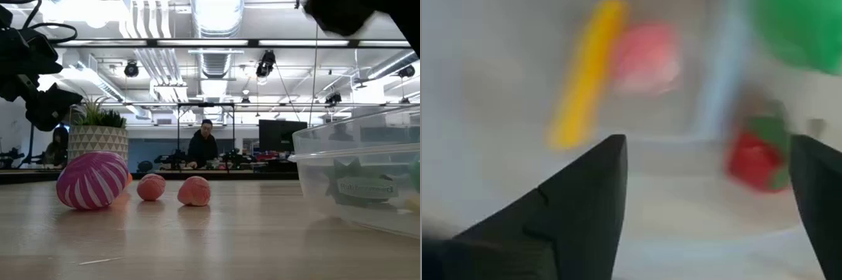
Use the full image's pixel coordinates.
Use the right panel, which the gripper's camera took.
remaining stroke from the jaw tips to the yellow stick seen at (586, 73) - 0.07 meters
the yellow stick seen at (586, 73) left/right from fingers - 0.05 meters to the left
